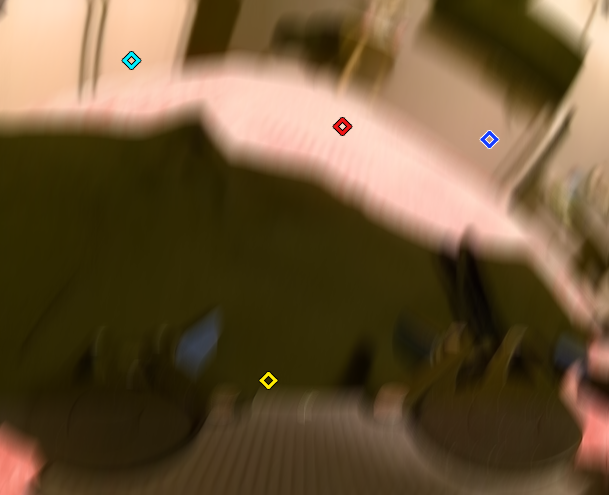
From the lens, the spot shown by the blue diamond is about 60.1 inches away.
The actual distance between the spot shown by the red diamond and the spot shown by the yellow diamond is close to 16.2 inches.
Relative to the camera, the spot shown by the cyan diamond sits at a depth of 33.3 inches.
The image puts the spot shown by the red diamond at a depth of 17.2 inches.
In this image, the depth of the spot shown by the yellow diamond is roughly 5.9 inches.
